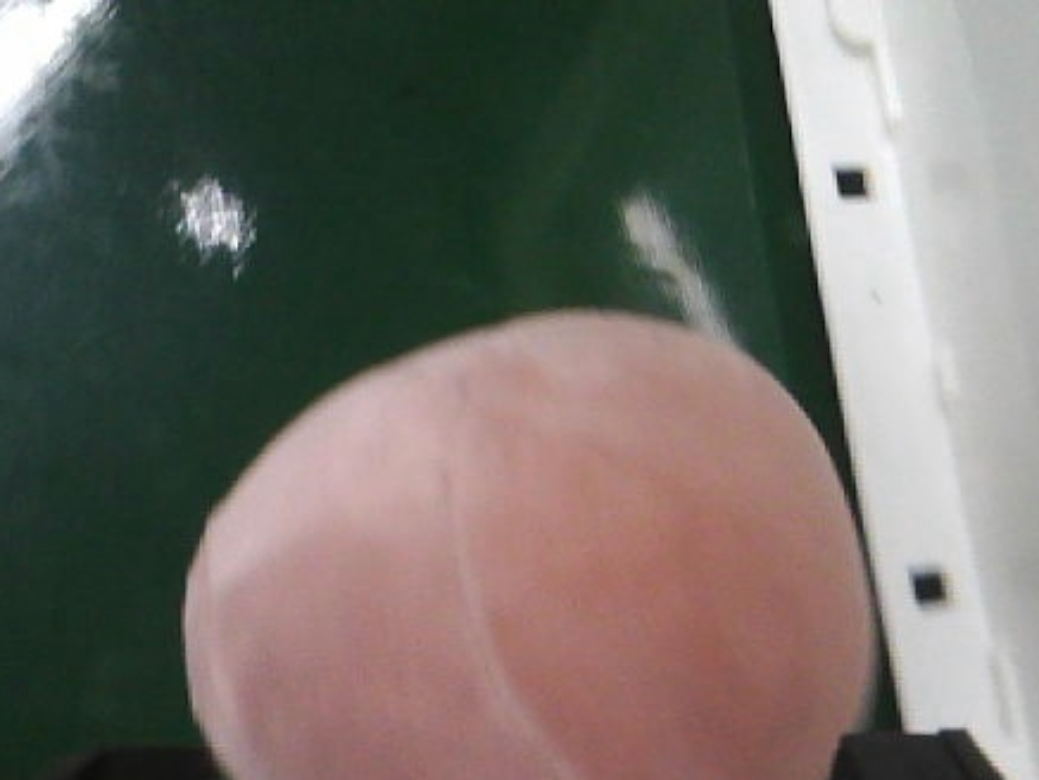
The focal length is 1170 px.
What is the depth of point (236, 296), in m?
0.22
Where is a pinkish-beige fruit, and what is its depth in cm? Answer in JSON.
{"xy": [526, 628], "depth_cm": 14.6}
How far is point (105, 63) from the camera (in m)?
0.23
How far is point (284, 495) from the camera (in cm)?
15.8
